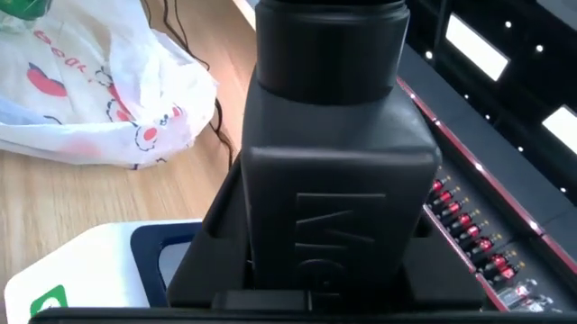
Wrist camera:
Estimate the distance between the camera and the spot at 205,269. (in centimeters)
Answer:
7.2
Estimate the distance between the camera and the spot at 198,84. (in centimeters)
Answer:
36.7
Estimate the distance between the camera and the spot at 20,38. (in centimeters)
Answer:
24.6
